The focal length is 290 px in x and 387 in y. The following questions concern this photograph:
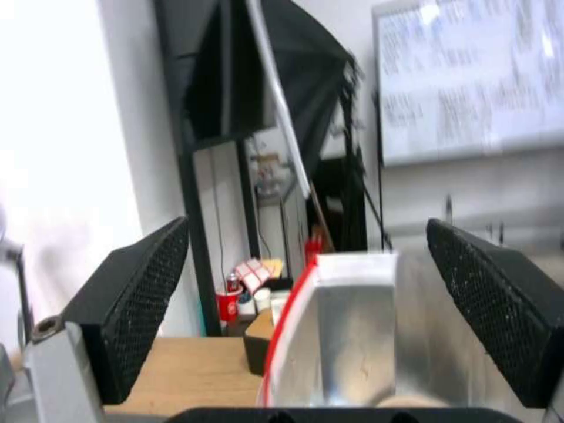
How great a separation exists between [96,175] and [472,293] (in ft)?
2.996

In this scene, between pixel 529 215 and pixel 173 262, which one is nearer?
pixel 173 262

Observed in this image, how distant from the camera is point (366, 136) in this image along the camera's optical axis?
231.8 centimetres

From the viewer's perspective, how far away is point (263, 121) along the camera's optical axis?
45.67 inches

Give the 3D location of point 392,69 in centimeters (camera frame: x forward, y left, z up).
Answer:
(219.8, -84.5, 85.5)

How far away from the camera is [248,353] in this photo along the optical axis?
2.192 ft

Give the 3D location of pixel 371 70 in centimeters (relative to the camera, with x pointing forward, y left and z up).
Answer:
(221.0, -68.5, 85.2)

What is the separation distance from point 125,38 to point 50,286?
0.641 meters

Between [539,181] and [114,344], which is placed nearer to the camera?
[114,344]

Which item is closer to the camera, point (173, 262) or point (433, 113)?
point (173, 262)

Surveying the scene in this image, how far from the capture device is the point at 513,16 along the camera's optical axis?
2006mm

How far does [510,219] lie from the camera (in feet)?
7.877

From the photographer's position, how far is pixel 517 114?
6.955ft

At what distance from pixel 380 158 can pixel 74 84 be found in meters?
2.090

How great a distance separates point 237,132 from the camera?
1.013 m

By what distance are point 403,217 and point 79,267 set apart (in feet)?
7.859

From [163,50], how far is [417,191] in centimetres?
227.6

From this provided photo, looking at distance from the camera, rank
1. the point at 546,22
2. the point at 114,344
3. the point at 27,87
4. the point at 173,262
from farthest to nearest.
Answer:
the point at 546,22 → the point at 27,87 → the point at 173,262 → the point at 114,344

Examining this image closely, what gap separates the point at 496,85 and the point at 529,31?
30.9cm

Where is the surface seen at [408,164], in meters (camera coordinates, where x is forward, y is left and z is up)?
(2.370, -1.041, 0.324)

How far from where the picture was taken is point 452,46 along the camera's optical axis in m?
2.110

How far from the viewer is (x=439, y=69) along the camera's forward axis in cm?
215.3

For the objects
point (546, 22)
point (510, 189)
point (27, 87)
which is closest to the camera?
point (27, 87)
